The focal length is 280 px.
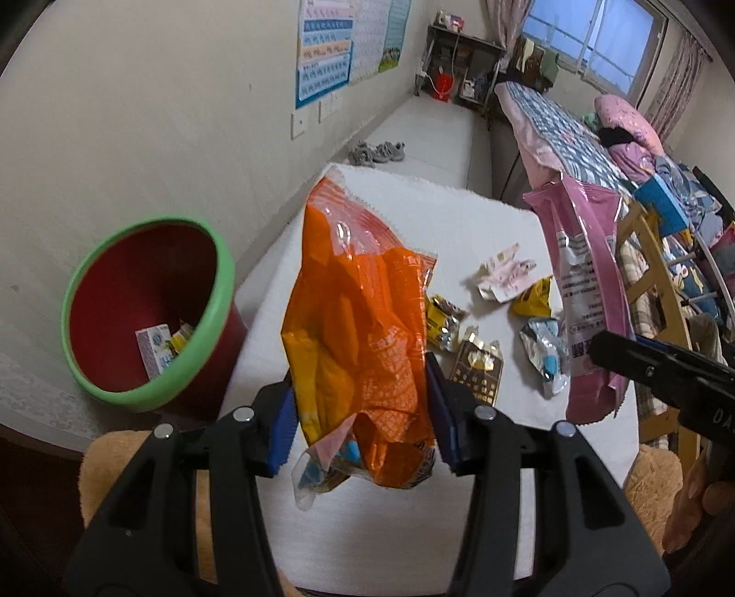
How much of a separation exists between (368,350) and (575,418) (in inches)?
5.08

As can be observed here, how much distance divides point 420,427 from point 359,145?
4.363 ft

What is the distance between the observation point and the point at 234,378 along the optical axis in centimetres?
22.5

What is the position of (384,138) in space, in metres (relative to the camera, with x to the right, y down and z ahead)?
(0.101, -0.841, 1.413)

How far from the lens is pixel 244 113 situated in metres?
0.501

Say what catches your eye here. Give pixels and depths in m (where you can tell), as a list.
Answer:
- small carton (153, 347): 0.340 m
- orange snack bag (364, 318): 0.092 m
- dark brown packet (475, 371): 0.237 m
- wooden chair (653, 257)

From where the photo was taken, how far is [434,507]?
18.3 cm

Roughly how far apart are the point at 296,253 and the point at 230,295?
98 mm

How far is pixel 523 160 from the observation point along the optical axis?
79.7 centimetres

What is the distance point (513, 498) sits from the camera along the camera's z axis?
42mm

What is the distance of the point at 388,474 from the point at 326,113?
1.052 m

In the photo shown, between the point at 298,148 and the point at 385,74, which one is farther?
the point at 385,74

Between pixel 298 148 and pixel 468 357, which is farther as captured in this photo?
pixel 298 148

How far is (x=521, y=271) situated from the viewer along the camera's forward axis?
12.53 inches

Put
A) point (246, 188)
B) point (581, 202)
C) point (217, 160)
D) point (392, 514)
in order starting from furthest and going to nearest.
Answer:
1. point (246, 188)
2. point (217, 160)
3. point (392, 514)
4. point (581, 202)

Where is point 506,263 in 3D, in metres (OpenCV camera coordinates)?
(0.173, -0.033, 0.318)

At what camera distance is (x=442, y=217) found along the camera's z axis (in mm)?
382

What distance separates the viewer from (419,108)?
1856mm
